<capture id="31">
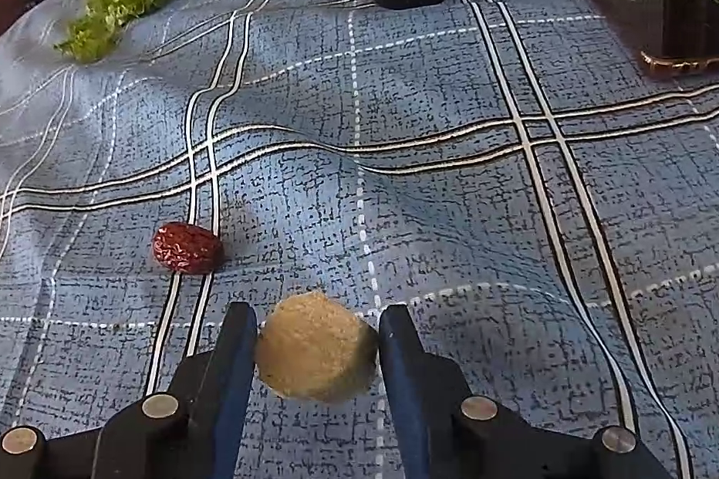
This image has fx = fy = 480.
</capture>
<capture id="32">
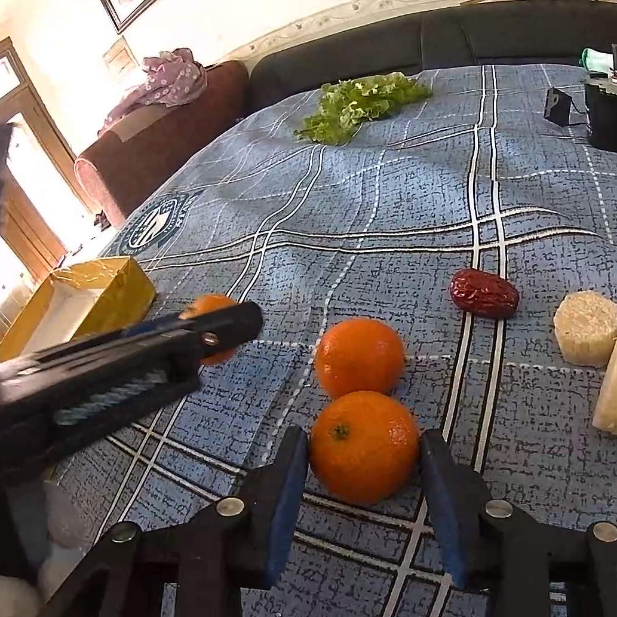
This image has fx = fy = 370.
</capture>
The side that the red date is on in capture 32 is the right.
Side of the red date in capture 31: left.
